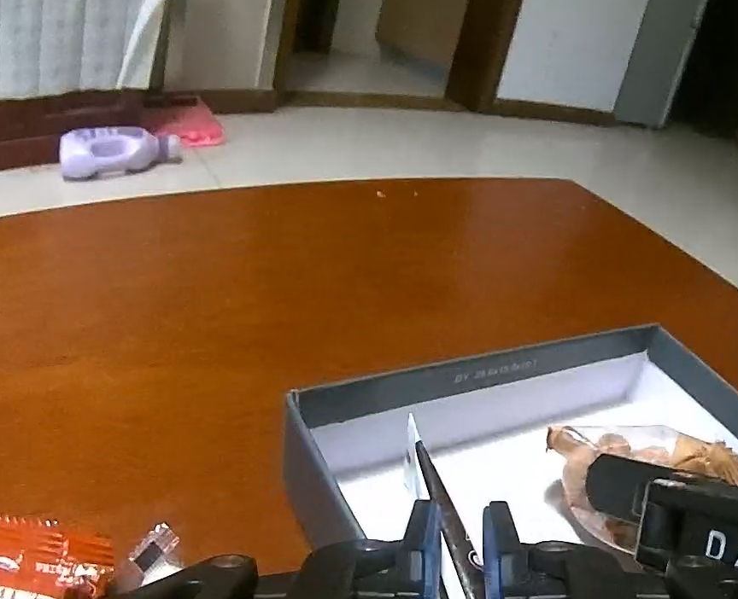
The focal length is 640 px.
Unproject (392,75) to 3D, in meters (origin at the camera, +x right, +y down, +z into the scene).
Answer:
(0.101, -1.225, 3.349)

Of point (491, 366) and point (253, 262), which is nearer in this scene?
point (491, 366)

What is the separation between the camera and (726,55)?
13.019 ft

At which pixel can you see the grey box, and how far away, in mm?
(314, 453), 184 mm

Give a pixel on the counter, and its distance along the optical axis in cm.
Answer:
[108,309], 30.3 cm

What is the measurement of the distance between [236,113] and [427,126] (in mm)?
768

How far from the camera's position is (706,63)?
4101 millimetres

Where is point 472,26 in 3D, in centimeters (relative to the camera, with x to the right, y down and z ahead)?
(45.5, -131.5, 283.2)

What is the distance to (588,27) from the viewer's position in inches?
114.26

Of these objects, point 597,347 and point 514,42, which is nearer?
point 597,347

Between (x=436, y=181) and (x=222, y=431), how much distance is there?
1.114ft

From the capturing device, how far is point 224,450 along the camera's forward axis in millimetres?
237

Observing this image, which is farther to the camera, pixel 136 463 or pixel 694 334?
pixel 694 334

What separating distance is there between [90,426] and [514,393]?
0.17 m

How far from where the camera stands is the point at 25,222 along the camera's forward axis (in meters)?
0.37

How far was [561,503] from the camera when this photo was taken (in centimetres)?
23.1

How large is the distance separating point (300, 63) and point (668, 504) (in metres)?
3.42

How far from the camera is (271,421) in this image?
0.26 m

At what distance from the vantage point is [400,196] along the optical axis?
0.48 meters
